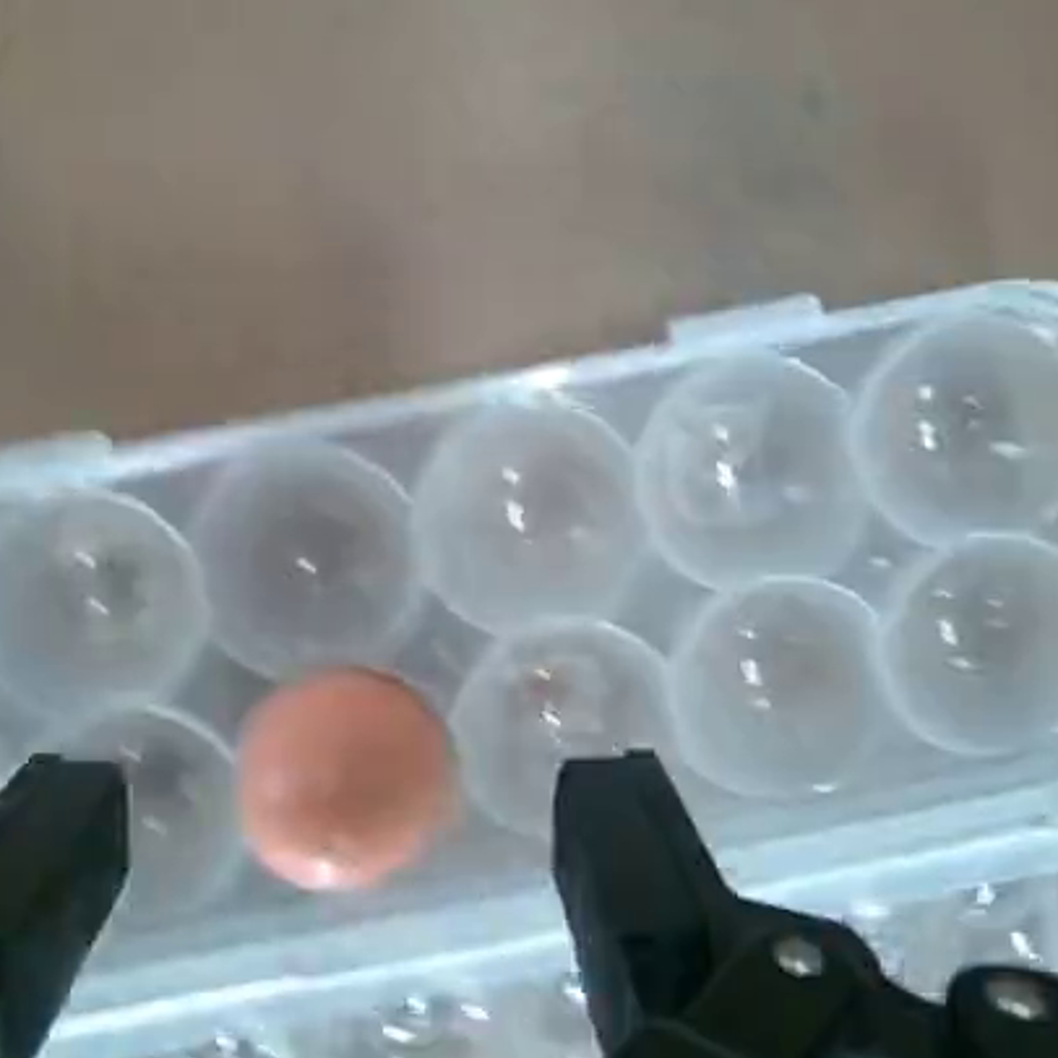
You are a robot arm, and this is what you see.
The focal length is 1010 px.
open gripper how much for the brown egg, in millimetres? Reply in plain English.
The real-world width of the brown egg is close to 45 millimetres.
